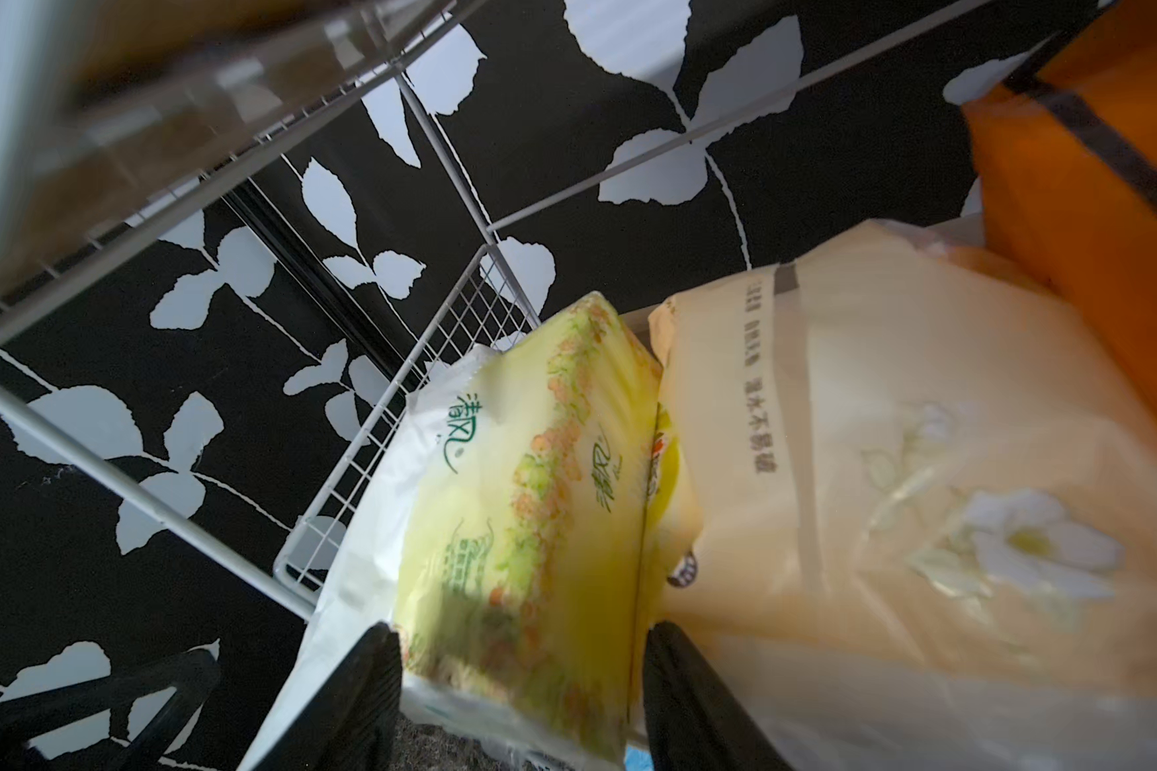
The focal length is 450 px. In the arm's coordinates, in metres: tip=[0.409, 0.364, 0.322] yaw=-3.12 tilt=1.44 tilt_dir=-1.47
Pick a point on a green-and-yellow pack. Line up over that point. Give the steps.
Green-and-yellow pack: pixel (526, 527)
Where the gripper would land: (518, 639)
Gap right in the picture ≈ 0.007 m
Gap up in the picture ≈ 0.017 m
Picture right, in the arm's axes = (cos(yaw), sin(yaw)) = (cos(-3.12), sin(-3.12)) = (-1.000, -0.022)
Picture up, in the arm's axes = (-sin(yaw), cos(yaw)) = (0.022, -1.000)
Move = gap right · picture right + gap up · picture up = 0.007 · (-1.000, -0.022) + 0.017 · (0.022, -1.000) = (-0.007, -0.017) m
Target = tip + move = (0.409, 0.364) + (-0.007, -0.017) = (0.402, 0.347) m
Distance to move = √((-0.007)² + (-0.017)²) = 0.018 m
Lined up already (within 0.02 m)? 0.018 < 0.02, so yes
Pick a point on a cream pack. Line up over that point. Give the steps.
Cream pack: pixel (884, 458)
Where the gripper would land: (518, 639)
Gap right in the picture ≈ 0.075 m
Gap up in the picture ≈ 0.007 m
Picture right, in the arm's axes = (cos(yaw), sin(yaw)) = (cos(-3.12), sin(-3.12)) = (-1.000, -0.022)
Picture up, in the arm's axes = (-sin(yaw), cos(yaw)) = (0.022, -1.000)
Move = gap right · picture right + gap up · picture up = 0.075 · (-1.000, -0.022) + 0.007 · (0.022, -1.000) = (-0.075, -0.009) m
Target = tip + move = (0.409, 0.364) + (-0.075, -0.009) = (0.334, 0.355) m
Distance to move = √((-0.075)² + (-0.009)²) = 0.076 m
Lined up already (within 0.02 m)? 0.076 ≥ 0.02, so no
